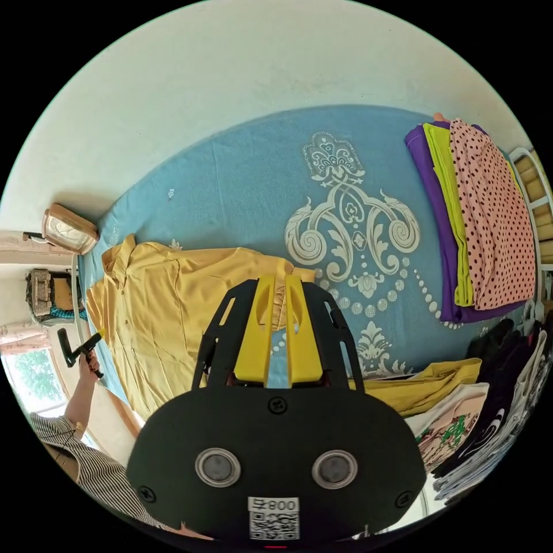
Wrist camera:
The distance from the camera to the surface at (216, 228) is thirty centimetres.
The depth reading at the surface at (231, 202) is twenty-nine centimetres.
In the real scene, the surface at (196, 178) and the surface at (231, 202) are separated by thirteen centimetres, point to point.
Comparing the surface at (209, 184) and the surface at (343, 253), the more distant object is the surface at (209, 184).
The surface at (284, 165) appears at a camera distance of twenty-six centimetres.
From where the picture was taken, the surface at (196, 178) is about thirty centimetres away.
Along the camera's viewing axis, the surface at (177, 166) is thirty-two centimetres out.
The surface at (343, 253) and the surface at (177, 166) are forty-seven centimetres apart.
